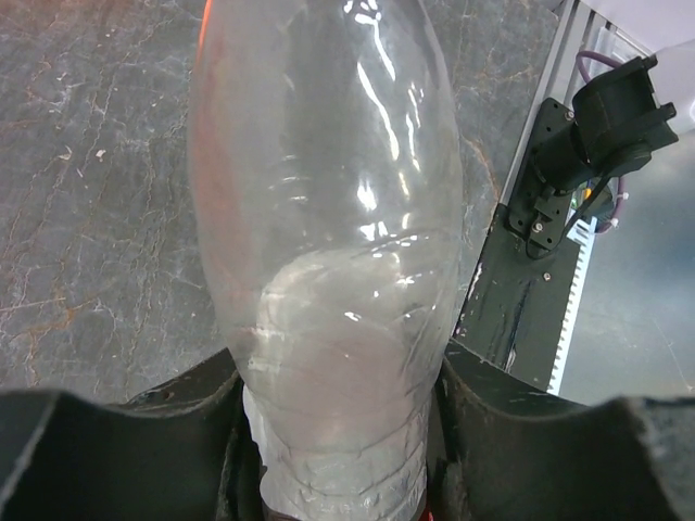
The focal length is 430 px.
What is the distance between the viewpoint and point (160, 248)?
0.345 meters

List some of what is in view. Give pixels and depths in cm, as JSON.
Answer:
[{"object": "bottle", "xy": [326, 206], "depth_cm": 7.2}]

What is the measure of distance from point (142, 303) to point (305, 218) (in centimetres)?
30.5

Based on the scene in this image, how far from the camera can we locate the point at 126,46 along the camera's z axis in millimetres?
381

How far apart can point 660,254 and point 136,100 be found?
1.998 ft

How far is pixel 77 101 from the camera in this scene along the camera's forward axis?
0.355m

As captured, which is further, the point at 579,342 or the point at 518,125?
the point at 518,125

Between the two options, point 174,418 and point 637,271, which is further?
point 637,271

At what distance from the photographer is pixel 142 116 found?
36.9 cm

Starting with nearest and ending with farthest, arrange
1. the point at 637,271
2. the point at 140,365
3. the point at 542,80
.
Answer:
the point at 140,365 → the point at 637,271 → the point at 542,80

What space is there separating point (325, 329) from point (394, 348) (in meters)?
0.012

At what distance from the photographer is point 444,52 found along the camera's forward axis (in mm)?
503

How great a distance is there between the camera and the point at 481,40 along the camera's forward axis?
52.7 centimetres

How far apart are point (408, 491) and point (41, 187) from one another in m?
0.369

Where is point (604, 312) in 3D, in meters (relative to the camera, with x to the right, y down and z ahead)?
(0.281, 0.056, 0.473)

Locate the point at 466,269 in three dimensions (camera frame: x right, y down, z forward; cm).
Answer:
(11.4, 0.8, 43.2)

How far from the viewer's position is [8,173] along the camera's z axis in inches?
12.78

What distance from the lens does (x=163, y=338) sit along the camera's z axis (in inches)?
12.95
